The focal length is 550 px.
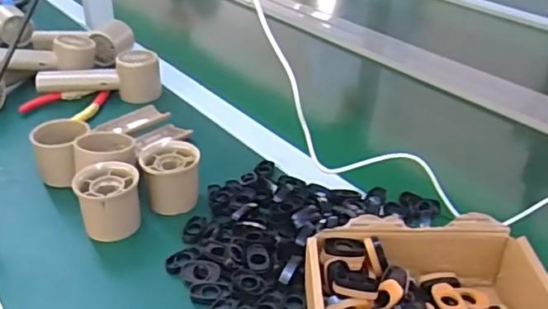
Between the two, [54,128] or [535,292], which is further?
[54,128]

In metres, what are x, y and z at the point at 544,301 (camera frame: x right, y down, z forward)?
(0.187, 0.102, 0.380)

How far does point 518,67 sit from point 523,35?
0.082 metres

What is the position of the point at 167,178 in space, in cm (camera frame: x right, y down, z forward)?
(-10.0, 2.3, 51.5)

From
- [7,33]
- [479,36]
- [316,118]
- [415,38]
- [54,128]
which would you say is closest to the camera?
[54,128]

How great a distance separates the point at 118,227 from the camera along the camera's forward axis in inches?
19.38

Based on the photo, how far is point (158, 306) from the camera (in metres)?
0.438

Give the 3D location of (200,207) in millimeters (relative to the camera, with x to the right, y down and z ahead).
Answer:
(-72, 52, 537)

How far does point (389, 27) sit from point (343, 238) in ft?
3.963

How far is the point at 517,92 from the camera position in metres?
1.326

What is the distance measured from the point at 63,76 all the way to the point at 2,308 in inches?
14.61

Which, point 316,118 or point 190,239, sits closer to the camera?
point 190,239

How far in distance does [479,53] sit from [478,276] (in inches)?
41.93

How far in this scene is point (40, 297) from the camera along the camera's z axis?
0.442 meters

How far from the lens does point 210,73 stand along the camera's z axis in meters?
2.164

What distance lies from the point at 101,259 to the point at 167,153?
0.118m

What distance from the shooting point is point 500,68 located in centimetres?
136.1

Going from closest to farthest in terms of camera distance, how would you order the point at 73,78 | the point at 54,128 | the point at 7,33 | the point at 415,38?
the point at 54,128 < the point at 73,78 < the point at 7,33 < the point at 415,38

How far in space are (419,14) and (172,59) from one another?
1035mm

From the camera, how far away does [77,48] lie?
744mm

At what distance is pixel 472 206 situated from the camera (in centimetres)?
135.1

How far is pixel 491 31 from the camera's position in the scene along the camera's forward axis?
4.443ft
